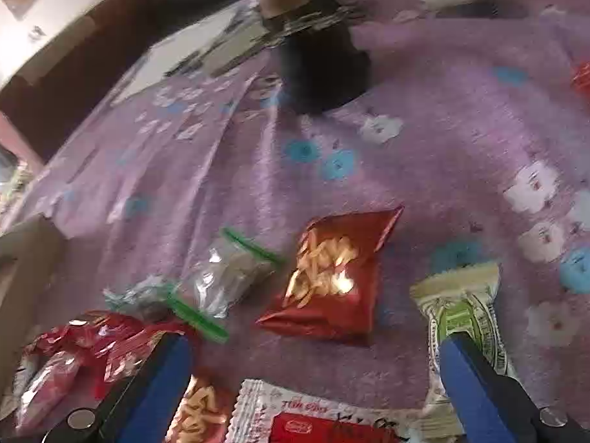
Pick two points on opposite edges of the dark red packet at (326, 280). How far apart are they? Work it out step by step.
Real size: about 5.3 cm
Endpoints: (313, 336), (342, 214)
Apparent size = sqrt((342 - 313)^2 + (336 - 214)^2) = 125 px
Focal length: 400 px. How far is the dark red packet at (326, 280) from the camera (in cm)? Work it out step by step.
Distance = focal length * real size / apparent size = 400 * 5.3 / 125 = 17.0 cm
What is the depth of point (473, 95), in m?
0.205
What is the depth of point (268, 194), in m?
0.234
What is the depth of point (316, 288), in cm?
16.0
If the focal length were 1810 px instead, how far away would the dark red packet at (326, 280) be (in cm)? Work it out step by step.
Distance = focal length * real size / apparent size = 1810 * 5.3 / 125 = 76.7 cm
